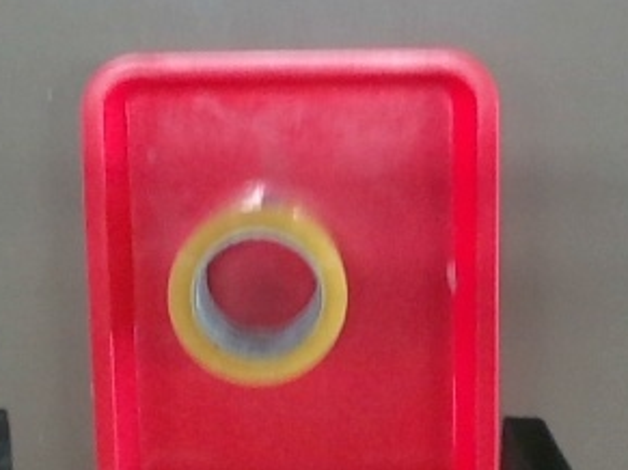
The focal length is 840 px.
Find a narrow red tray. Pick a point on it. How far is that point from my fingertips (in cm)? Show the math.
Where the fingertips would meet: pixel (263, 436), depth ≈ 16.4 cm
Narrow red tray: pixel (352, 162), depth ≈ 56.4 cm
Forward = object depth − fingertip depth = 56.4 − 16.4 = 40.0 cm
Right of the fingertips ≈ 3.4 cm
Down from the fingertips ≈ -4.0 cm
Total distance = √(forward² + right² + down²) = √(40.0² + 3.4² + (-4.0)²) = 40.3 cm
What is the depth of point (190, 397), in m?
0.577
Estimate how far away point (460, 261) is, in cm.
56.5
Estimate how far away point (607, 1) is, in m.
0.557
